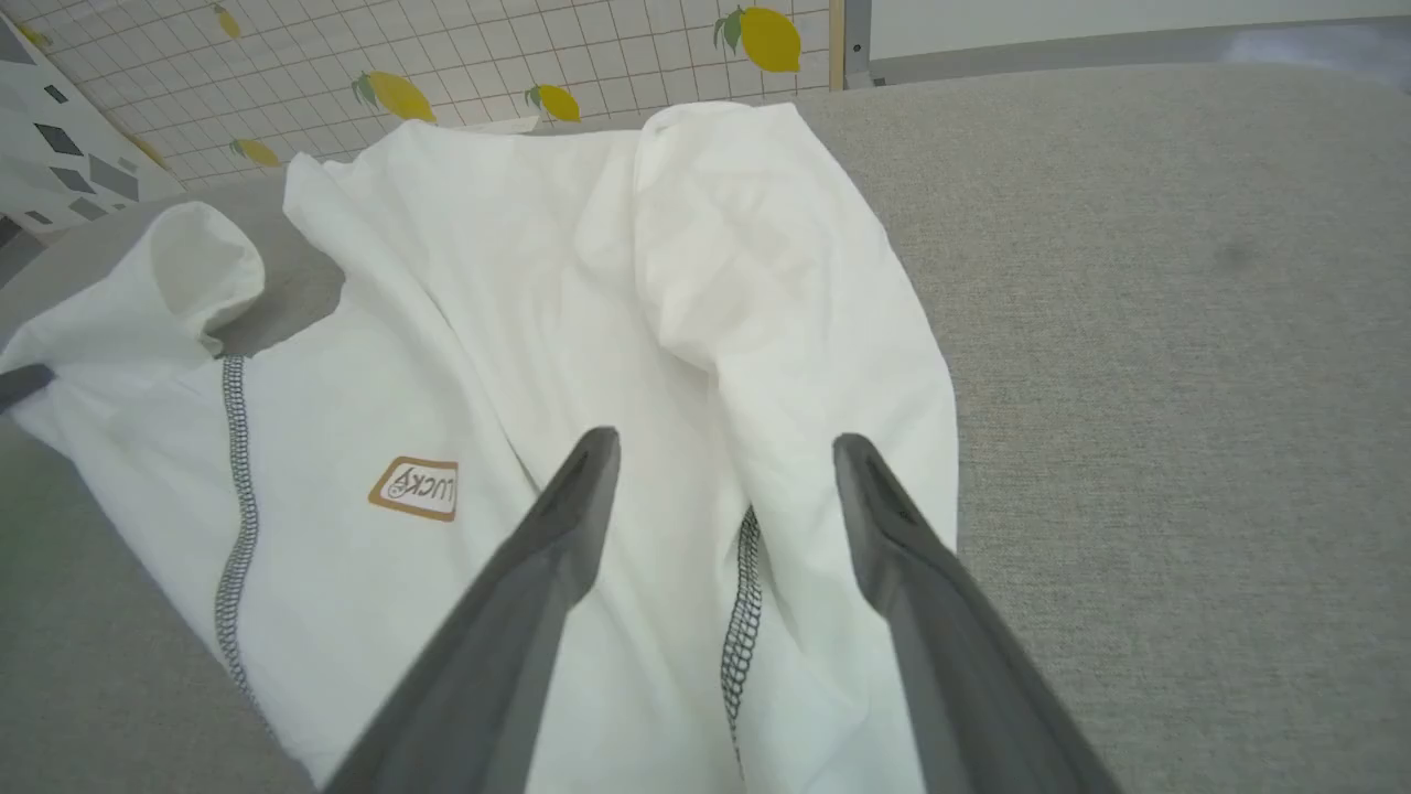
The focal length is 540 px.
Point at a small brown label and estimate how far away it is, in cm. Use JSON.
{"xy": [413, 489], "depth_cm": 20.7}
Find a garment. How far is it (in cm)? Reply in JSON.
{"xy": [639, 282], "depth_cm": 21.7}
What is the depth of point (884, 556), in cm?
7.9
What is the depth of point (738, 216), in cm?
22.4
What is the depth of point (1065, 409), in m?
0.18
